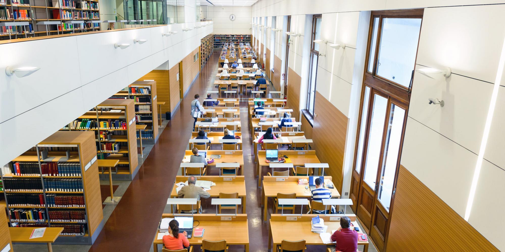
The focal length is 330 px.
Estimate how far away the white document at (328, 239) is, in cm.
547.3
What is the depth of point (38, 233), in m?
5.141
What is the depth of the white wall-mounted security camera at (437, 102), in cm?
400.4
